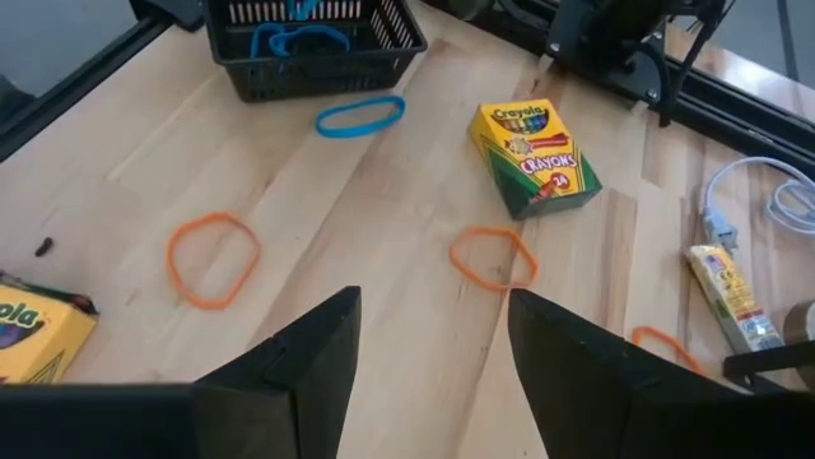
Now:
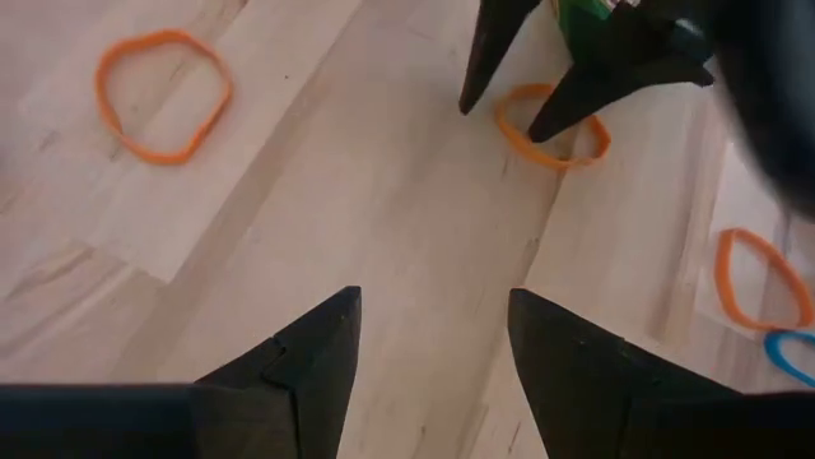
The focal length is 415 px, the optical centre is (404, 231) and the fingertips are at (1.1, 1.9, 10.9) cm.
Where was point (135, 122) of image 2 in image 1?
[192, 279]
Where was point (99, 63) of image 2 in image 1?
[169, 240]
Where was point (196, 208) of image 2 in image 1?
[234, 340]
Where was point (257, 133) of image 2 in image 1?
[277, 281]
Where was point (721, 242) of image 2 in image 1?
[633, 338]
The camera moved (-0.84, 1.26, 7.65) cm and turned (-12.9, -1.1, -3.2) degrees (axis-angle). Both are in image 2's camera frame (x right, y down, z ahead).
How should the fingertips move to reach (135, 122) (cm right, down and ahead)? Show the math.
Same point in image 1: (192, 279)
Lens distortion: small
With the camera's turn undone = (192, 279) rotated by (12.9, 1.1, 3.2) degrees = (202, 174)
Shift in x = 202 - 135 = 67 px
Pixels from centre = 202 - 404 = -202 px
Depth = (focal length * move right - pixels from centre * move ahead) / shift = (415 * (-0.84) - (-202) * 7.65) / 67 = (-348.6 - (-1545.3)) / 67 = 1196.7 / 67 = 17.9 cm
Right of the camera: about -11.8 cm
Down from the camera: about -4.8 cm
From the fingertips = (right, down, depth) - fingertips = (-11.8, -4.8, 17.9) - (1.1, 1.9, 10.9) = (-12.9, -6.7, 7.0) cm
Between the fingers? no
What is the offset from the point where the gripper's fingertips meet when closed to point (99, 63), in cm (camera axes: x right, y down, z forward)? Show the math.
Same point in image 1: (169, 240)
Lens distortion: small
With the camera's turn undone = (169, 240) rotated by (12.9, 1.1, 3.2) degrees = (176, 133)
Shift in x = 176 - 99 = 77 px
Pixels from centre = 176 - 404 = -228 px
Depth = (focal length * move right - pixels from centre * move ahead) / shift = (415 * (-0.84) - (-228) * 7.65) / 77 = (-348.6 - (-1744.2)) / 77 = 1395.6 / 77 = 18.1 cm
Right of the camera: about -13.5 cm
Down from the camera: about -7.4 cm
From the fingertips = (right, down, depth) - fingertips = (-13.5, -7.4, 18.1) - (1.1, 1.9, 10.9) = (-14.6, -9.3, 7.2) cm
Between the fingers? no
